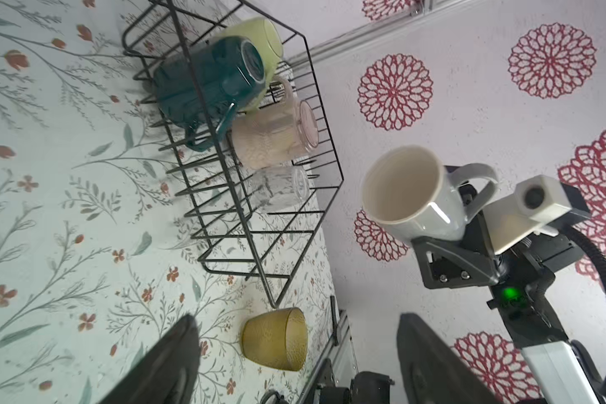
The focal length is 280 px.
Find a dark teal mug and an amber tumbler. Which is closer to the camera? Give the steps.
Dark teal mug: pixel (226, 61), depth ~ 29.3 cm
Amber tumbler: pixel (274, 332), depth ~ 37.5 cm
Comparison: 29.3 < 37.5
Answer: dark teal mug
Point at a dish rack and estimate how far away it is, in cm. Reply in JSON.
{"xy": [243, 221], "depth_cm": 26.9}
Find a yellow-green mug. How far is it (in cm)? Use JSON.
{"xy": [257, 29], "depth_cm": 39.0}
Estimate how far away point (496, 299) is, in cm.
36.0
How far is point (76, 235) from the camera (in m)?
0.244
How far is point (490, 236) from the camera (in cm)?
29.6
